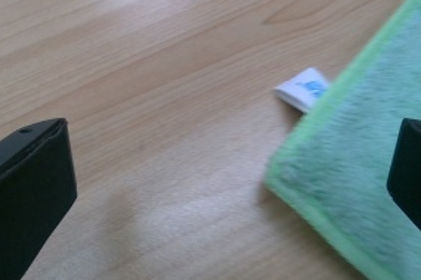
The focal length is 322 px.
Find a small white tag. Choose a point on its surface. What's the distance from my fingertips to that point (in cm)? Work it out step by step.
Where the fingertips would meet: pixel (239, 139), depth ≈ 11.2 cm
Small white tag: pixel (303, 90), depth ≈ 14.0 cm
Forward = object depth − fingertip depth = 14.0 − 11.2 = 2.8 cm
Right of the fingertips ≈ 3.0 cm
Down from the fingertips ≈ -2.1 cm
Total distance = √(forward² + right² + down²) = √(2.8² + 3.0² + (-2.1)²) = 4.6 cm
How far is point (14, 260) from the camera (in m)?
0.063
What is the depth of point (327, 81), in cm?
14.3
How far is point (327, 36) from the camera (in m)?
0.154
